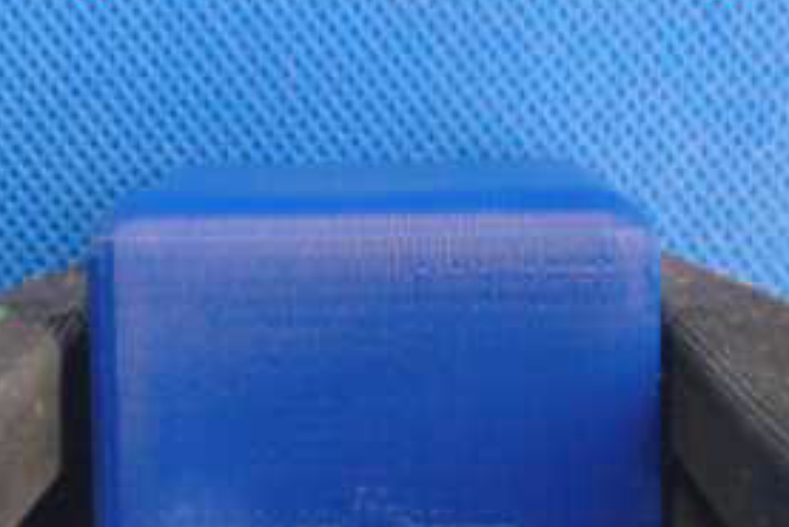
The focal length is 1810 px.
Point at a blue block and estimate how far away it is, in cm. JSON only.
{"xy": [377, 380], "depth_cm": 13.1}
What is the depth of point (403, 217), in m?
0.130
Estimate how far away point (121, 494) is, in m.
0.131
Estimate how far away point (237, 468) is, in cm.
13.1
